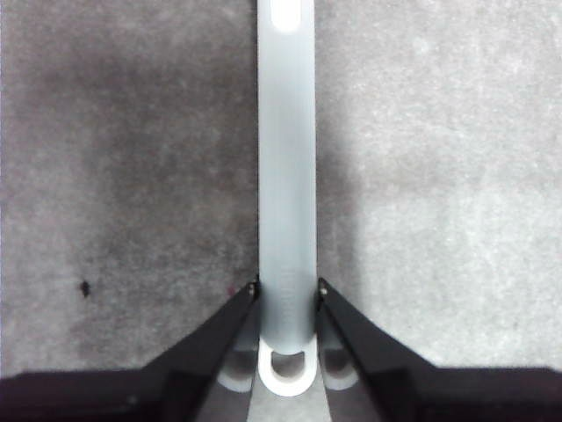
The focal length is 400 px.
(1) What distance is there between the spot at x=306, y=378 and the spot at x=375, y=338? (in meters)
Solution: 0.044 m
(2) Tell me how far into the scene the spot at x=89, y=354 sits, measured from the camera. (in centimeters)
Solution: 11.6 cm
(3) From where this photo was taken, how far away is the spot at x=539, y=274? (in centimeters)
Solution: 17.6 cm
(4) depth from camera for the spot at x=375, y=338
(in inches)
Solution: 3.5 in
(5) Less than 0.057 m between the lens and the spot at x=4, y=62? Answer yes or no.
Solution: no
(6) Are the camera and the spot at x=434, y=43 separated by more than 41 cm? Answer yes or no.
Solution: no
